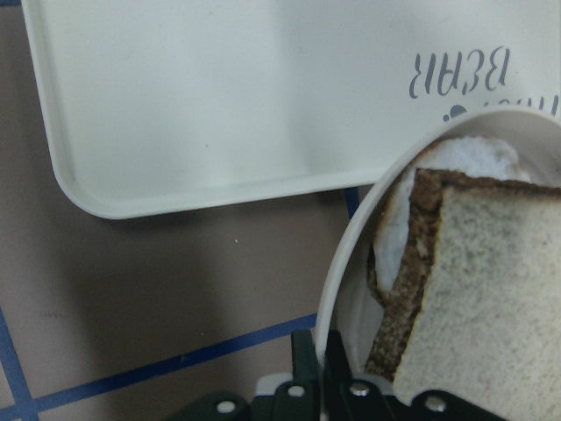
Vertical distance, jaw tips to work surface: 12.5 cm
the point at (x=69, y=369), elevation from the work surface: 0.0 cm
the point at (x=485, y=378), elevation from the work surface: 13.2 cm
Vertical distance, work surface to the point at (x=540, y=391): 12.4 cm
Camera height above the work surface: 26.9 cm
